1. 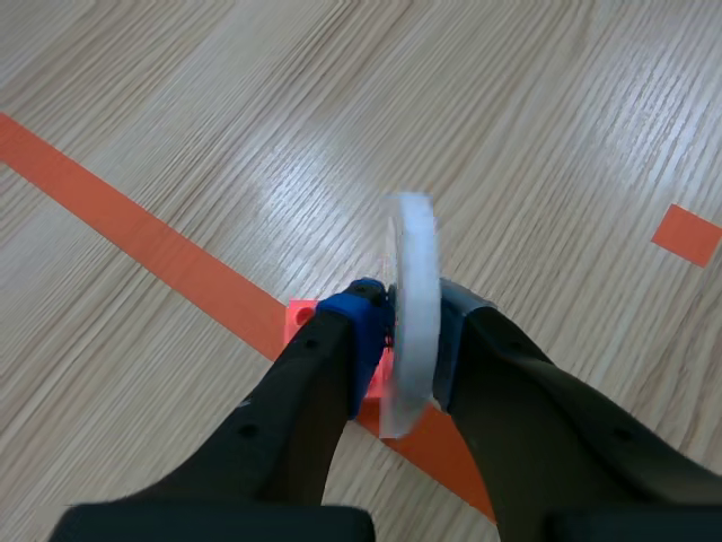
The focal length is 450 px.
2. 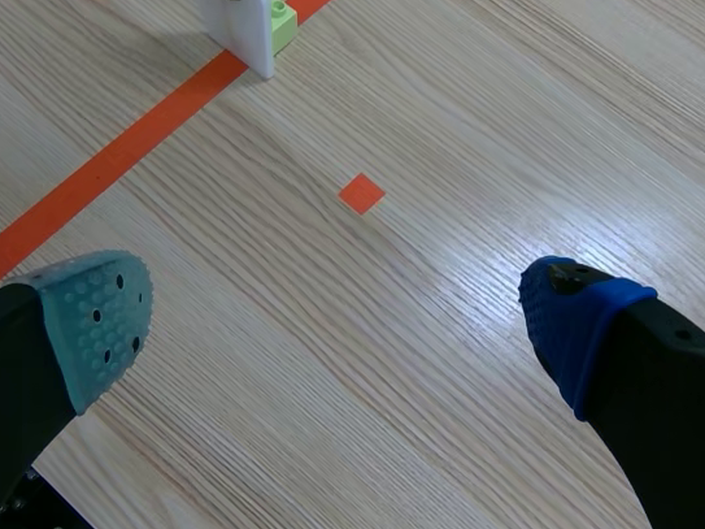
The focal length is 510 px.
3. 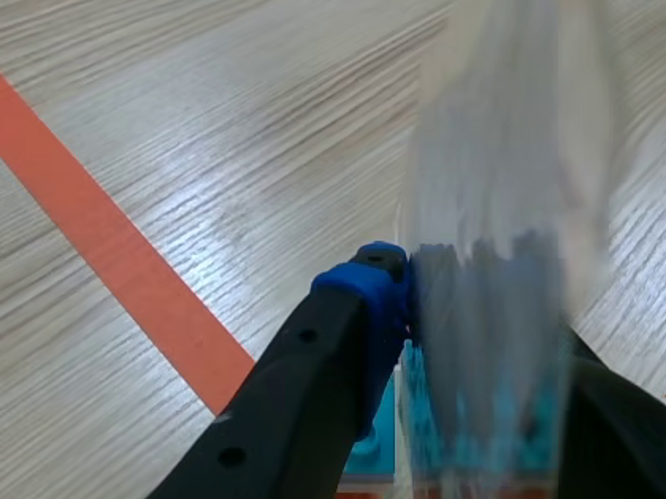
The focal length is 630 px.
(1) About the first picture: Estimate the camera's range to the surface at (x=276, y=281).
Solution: 18.6 centimeters
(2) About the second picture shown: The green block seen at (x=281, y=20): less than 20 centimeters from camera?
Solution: no
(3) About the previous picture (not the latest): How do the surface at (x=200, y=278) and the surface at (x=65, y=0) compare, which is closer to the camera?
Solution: the surface at (x=200, y=278)
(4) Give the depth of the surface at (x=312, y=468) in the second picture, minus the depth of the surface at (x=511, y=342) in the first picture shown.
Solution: 14.2 centimeters
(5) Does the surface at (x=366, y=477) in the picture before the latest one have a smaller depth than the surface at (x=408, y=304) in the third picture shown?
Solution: no
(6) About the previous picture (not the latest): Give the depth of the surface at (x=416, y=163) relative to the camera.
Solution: 30.6 centimeters
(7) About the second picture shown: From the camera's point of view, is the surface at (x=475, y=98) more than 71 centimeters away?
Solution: no
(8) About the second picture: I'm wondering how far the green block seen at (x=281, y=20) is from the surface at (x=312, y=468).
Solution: 25.4 centimeters
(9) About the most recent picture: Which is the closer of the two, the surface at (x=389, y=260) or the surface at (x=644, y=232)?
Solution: the surface at (x=389, y=260)
